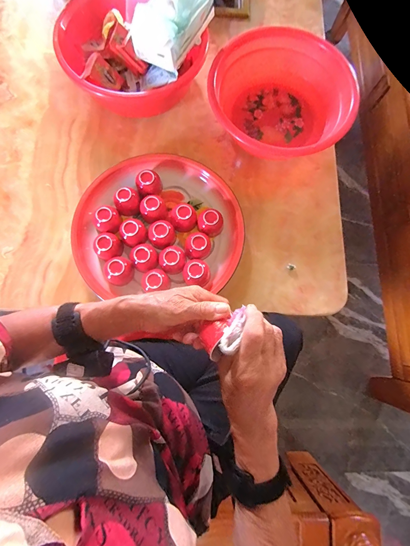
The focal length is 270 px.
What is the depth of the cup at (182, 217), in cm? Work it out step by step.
Edge pixels: (182, 203), (182, 232)
Real size ≈ 6.1 cm
Size in the image = 232 - 203 = 29 px
Depth = focal length * real size / size in the image = 270 * 6.1 / 29 = 56.8 cm
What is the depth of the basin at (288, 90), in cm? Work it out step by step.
Edge pixels: (207, 92), (359, 92)
Real size ≈ 33.1 cm
Size in the image = 359 - 207 = 152 px
Depth = focal length * real size / size in the image = 270 * 33.1 / 152 = 58.8 cm
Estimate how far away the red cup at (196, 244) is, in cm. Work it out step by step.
Edge pixels: (184, 245), (212, 245)
Real size ≈ 5.6 cm
Size in the image = 212 - 184 = 28 px
Depth = focal length * real size / size in the image = 270 * 5.6 / 28 = 54.0 cm
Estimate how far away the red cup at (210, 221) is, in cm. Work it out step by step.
Edge pixels: (210, 208), (210, 237)
Real size ≈ 5.9 cm
Size in the image = 237 - 208 = 29 px
Depth = focal length * real size / size in the image = 270 * 5.9 / 29 = 54.9 cm
